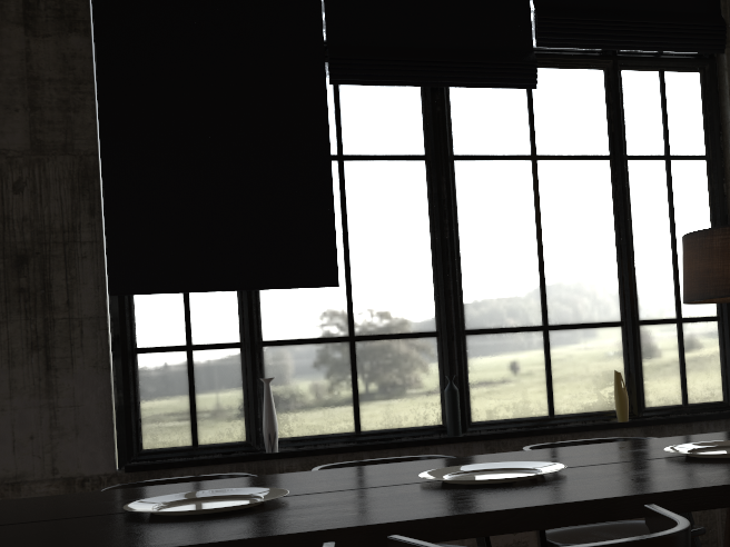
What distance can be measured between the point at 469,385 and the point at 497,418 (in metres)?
0.27

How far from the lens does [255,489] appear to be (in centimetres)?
343

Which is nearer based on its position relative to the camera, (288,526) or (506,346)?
(288,526)

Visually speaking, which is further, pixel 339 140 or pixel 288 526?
pixel 339 140

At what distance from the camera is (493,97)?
19.6 feet

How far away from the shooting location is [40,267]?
17.1 feet

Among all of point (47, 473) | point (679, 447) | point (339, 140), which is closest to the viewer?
point (679, 447)

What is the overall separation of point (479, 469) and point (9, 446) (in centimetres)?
265

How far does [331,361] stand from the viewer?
18.3 ft

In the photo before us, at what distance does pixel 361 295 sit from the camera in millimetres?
5655

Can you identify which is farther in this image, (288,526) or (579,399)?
(579,399)

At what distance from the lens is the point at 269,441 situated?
5325mm

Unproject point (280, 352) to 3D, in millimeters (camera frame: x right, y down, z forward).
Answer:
(-465, 444, 5522)

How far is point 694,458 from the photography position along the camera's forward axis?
11.7 ft

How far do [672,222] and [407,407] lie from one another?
2073 millimetres

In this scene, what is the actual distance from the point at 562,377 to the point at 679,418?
763 mm

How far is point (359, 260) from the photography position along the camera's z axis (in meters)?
5.68

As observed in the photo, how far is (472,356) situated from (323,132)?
1539 mm

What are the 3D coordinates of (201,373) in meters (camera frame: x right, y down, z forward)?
(-0.88, 0.54, 5.42)

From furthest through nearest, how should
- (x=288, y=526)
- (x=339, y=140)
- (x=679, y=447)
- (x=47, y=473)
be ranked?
(x=339, y=140) → (x=47, y=473) → (x=679, y=447) → (x=288, y=526)

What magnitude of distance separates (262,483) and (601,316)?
2.88 meters

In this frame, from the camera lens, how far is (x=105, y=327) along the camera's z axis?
524cm

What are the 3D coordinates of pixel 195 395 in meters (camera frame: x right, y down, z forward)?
(-0.92, 0.66, 5.40)
